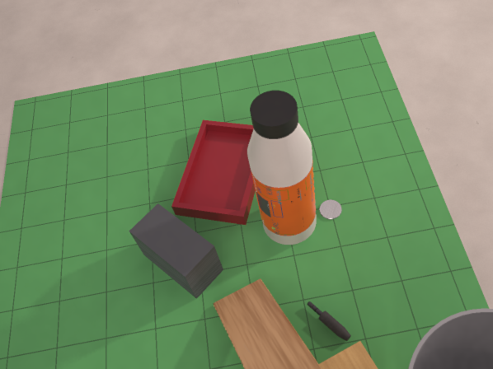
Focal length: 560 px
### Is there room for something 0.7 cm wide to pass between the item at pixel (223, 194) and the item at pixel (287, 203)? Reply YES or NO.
YES

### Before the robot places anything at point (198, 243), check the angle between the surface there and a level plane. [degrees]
0

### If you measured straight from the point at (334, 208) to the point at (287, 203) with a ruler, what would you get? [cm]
7.8

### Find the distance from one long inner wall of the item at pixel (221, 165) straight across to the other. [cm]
5.3

